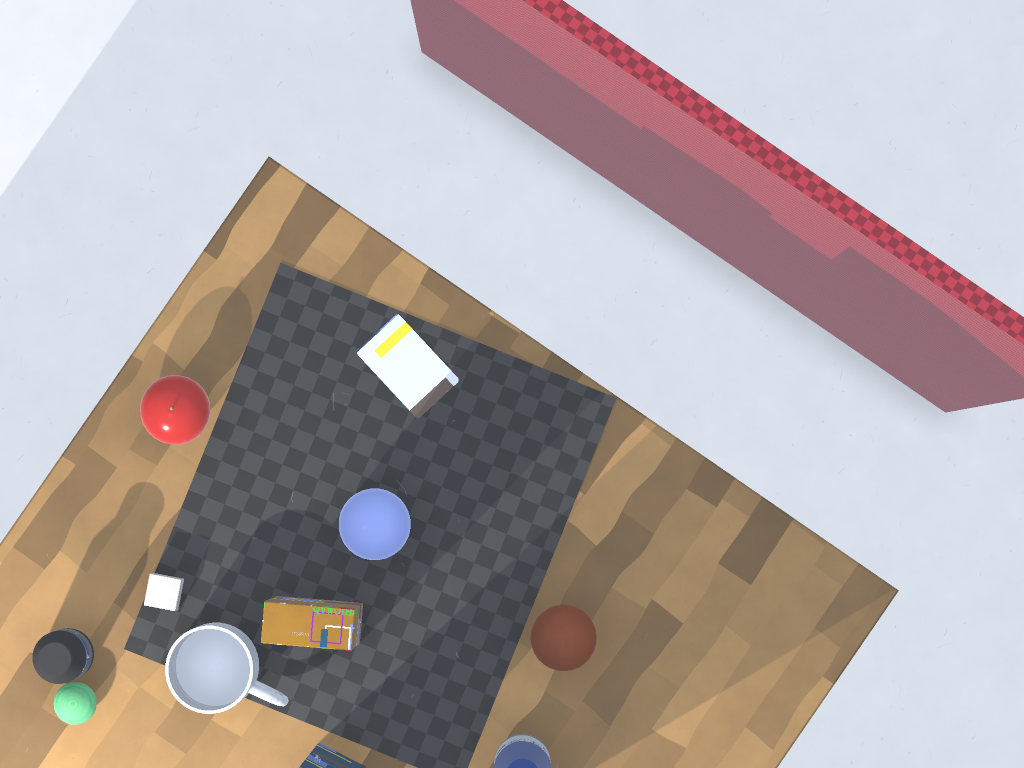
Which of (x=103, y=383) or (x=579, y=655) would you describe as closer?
(x=579, y=655)

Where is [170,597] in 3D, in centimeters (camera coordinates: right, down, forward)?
(-31.7, 19.8, 343.9)

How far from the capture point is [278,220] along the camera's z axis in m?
3.480

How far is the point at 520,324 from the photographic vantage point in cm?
430.1

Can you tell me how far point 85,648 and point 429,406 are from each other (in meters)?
0.390

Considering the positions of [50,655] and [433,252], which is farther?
[433,252]

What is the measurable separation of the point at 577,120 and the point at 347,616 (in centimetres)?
80.5

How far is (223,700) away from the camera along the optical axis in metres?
3.462

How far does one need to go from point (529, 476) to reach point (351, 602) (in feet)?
0.668

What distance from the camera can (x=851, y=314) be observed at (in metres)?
3.946

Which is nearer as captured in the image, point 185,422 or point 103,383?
point 185,422

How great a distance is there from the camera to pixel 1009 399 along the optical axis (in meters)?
3.725

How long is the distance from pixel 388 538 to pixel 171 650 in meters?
0.223

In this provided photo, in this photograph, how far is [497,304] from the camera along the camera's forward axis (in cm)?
430.2

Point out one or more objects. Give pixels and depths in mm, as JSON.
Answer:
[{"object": "ball", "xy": [563, 637], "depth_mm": 3407}, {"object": "bottle", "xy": [63, 655], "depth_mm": 3365}]

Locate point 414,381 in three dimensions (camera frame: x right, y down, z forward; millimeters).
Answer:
(-91, -2, 3474)

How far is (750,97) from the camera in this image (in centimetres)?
430.8

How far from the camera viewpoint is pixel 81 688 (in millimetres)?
3436
